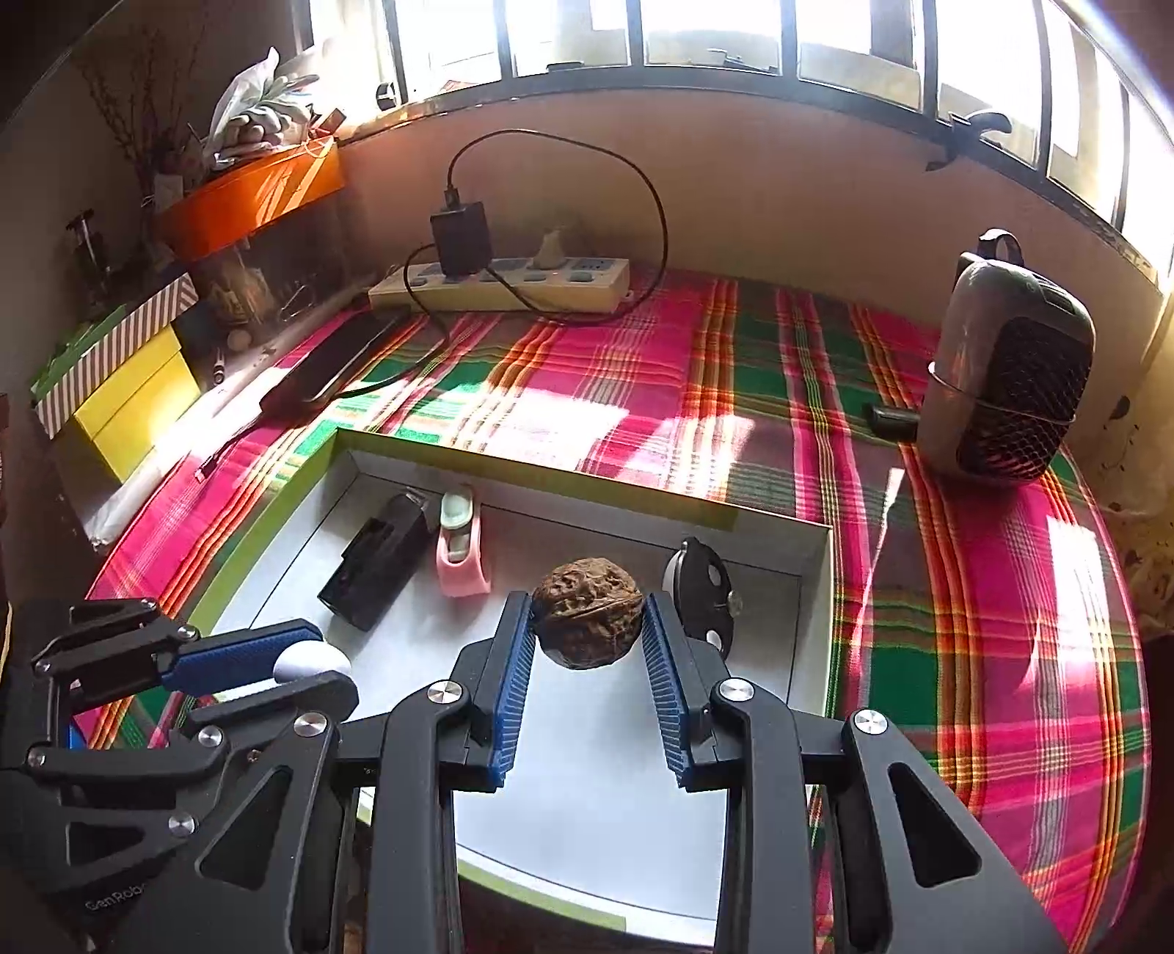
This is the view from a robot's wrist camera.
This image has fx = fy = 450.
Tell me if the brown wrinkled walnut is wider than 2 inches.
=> no
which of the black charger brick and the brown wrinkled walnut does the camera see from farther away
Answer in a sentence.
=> For the black charger brick versus the brown wrinkled walnut, the deeper object is the black charger brick.
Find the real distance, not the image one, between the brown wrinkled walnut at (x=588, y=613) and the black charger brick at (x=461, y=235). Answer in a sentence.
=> The distance of the brown wrinkled walnut from the black charger brick is about 14.9 inches.
